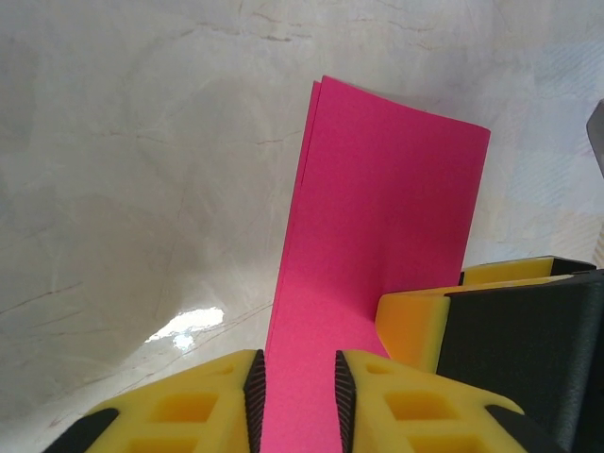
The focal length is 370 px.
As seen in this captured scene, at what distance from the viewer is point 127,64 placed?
77mm

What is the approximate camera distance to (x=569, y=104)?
0.920 ft

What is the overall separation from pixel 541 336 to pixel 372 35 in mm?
104

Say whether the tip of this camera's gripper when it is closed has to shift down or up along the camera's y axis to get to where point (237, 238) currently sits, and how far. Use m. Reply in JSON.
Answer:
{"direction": "up", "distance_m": 0.032}

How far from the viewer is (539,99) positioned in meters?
0.238

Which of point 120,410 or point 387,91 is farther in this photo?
point 387,91

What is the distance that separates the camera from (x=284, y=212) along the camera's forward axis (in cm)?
11.7

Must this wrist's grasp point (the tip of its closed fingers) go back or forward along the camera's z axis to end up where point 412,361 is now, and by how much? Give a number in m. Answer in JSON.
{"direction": "forward", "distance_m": 0.024}

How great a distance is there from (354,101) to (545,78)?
0.186m

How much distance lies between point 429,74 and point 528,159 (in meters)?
0.147

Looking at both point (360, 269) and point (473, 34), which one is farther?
point (473, 34)

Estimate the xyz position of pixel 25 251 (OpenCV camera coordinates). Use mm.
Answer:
(-55, 5, 74)

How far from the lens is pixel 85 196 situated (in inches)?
3.09

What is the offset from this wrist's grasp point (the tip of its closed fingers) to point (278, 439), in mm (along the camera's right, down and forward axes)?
(-8, 47, 50)

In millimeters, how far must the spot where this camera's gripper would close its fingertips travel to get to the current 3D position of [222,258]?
37

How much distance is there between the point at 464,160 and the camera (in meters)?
0.164

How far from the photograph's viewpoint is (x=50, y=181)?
7.4cm

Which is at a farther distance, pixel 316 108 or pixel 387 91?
pixel 387 91

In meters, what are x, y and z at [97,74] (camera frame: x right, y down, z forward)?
(-0.040, -0.031, 0.074)

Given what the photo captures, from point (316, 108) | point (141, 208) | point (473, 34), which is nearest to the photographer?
point (141, 208)

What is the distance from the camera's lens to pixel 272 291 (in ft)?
0.401

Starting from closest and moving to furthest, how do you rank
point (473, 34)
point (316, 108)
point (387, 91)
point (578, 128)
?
point (316, 108) → point (387, 91) → point (473, 34) → point (578, 128)

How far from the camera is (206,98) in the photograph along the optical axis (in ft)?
0.298

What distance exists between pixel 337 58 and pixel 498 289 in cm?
8.3

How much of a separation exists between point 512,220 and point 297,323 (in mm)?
204

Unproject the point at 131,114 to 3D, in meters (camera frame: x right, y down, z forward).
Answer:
(-0.036, -0.025, 0.081)

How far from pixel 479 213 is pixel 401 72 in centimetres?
11.9
